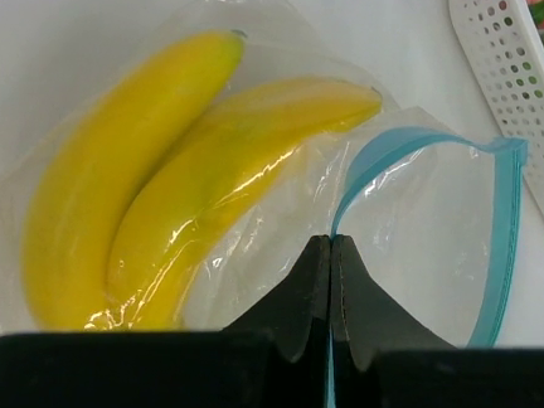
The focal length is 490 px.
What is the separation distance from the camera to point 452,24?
0.382 metres

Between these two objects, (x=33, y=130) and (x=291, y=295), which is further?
(x=33, y=130)

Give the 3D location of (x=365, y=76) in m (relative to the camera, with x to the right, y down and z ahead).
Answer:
(0.068, -0.093, 0.349)

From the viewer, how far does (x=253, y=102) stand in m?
0.235

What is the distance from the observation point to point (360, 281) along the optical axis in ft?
0.347

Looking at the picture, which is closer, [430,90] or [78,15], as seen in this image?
[78,15]

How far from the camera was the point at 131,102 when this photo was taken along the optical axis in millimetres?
214

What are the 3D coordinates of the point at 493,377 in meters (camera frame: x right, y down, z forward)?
(0.015, 0.011, 0.031)

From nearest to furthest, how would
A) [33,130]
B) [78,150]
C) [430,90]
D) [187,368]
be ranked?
[187,368], [78,150], [33,130], [430,90]

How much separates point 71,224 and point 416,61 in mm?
276

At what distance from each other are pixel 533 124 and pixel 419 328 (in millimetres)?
335

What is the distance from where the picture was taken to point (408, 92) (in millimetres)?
366

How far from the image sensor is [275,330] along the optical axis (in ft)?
0.269

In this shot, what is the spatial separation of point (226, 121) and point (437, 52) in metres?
0.228

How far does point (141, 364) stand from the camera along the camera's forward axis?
0.113ft

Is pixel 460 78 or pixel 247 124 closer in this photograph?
pixel 247 124

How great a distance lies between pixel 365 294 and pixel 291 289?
0.015 m

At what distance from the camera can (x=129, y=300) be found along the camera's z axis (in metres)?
0.217

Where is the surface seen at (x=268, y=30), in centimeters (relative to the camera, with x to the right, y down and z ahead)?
(-0.2, -11.2, 31.7)

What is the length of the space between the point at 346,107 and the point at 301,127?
0.026 meters

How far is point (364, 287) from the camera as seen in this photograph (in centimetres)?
10.2

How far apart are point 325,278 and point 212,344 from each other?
76 millimetres

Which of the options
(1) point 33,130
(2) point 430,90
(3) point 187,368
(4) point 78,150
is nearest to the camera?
(3) point 187,368
